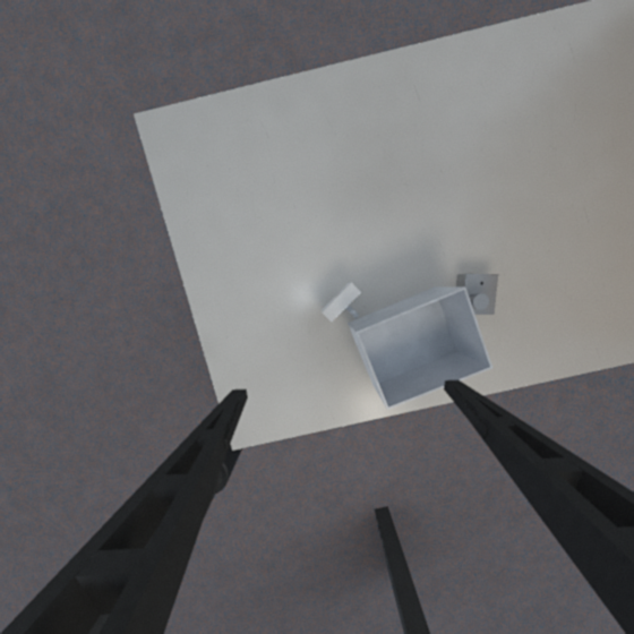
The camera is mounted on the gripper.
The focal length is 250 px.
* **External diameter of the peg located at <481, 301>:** 3cm
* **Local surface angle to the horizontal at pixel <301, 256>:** 0 deg
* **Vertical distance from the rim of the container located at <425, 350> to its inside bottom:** 9cm
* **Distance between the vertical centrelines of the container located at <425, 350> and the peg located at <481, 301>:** 13cm
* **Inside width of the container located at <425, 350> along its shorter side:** 13cm
